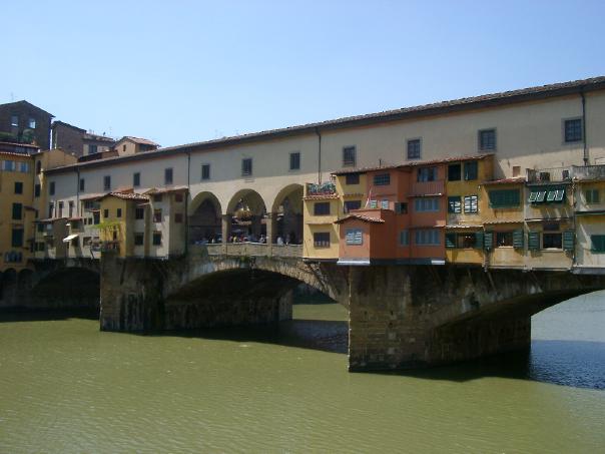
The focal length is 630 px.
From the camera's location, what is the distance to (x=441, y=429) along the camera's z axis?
2412cm

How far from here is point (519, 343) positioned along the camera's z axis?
4072 cm

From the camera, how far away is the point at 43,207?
61938 mm

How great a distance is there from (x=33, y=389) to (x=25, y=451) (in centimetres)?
911

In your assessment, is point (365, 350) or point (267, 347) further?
point (267, 347)

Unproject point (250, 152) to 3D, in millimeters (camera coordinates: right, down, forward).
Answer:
(-3436, -4937, 41844)

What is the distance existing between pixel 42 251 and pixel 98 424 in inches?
1541

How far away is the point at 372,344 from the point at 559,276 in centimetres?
981

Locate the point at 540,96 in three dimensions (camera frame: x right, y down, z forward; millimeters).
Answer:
(10981, -6011, 29000)

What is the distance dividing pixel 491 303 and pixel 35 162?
5025 centimetres

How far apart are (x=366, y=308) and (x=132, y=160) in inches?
1043

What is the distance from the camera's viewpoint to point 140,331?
159ft

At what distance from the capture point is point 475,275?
3108 centimetres

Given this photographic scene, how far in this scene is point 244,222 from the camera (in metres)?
53.4

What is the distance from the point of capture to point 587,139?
91.6 ft

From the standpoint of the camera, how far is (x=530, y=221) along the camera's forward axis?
92.1 ft

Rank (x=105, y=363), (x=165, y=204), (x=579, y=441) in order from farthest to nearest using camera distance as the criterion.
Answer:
(x=165, y=204) > (x=105, y=363) > (x=579, y=441)

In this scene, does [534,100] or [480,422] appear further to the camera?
[534,100]

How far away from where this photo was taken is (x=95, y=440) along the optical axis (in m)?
23.1

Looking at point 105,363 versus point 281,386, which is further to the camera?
point 105,363

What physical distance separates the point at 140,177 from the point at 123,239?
5690 millimetres

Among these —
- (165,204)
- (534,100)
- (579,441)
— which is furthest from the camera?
(165,204)

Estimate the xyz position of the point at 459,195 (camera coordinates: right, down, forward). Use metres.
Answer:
(7.70, -1.53, 30.86)
